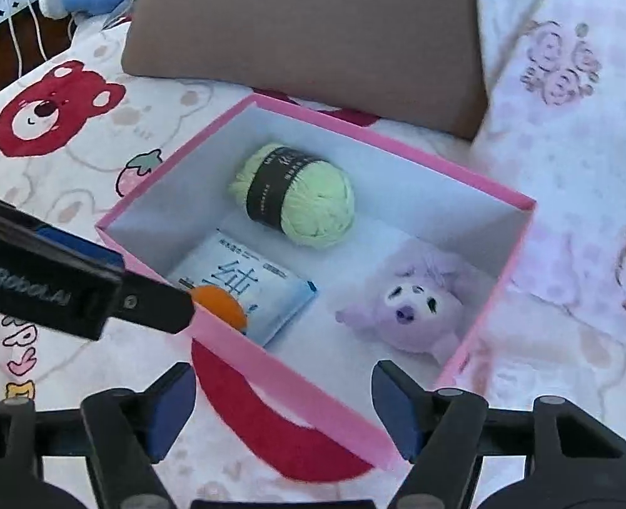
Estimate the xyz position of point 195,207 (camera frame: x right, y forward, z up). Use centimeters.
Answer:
(-11.0, 42.7, 4.5)

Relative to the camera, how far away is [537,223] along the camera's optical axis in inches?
13.49

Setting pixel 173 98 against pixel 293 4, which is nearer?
pixel 293 4

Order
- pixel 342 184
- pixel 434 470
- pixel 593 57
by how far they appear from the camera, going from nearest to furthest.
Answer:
pixel 434 470
pixel 593 57
pixel 342 184

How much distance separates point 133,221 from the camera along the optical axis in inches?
14.60

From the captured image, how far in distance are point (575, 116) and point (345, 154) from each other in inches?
7.95

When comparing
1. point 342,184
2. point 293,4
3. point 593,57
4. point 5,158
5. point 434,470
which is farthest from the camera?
point 5,158

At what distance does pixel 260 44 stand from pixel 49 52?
859 millimetres

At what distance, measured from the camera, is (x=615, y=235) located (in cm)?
31.3

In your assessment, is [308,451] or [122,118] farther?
[122,118]

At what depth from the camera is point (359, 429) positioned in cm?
25.7

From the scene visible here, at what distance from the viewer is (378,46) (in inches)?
17.68

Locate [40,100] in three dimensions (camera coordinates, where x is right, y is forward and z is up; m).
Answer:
(-0.440, 0.642, 0.258)

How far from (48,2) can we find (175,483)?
3.605ft

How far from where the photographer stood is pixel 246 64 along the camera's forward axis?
0.555 m

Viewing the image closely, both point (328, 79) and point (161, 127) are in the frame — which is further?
point (161, 127)

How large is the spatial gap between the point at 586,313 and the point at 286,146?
0.314 meters

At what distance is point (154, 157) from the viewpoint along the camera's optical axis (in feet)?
1.773

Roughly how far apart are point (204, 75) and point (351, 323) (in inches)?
16.75

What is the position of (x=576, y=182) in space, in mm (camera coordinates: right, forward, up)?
(208, 324, 57)

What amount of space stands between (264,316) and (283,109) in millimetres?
187

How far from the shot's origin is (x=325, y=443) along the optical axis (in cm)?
33.0

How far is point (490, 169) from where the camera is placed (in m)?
0.376
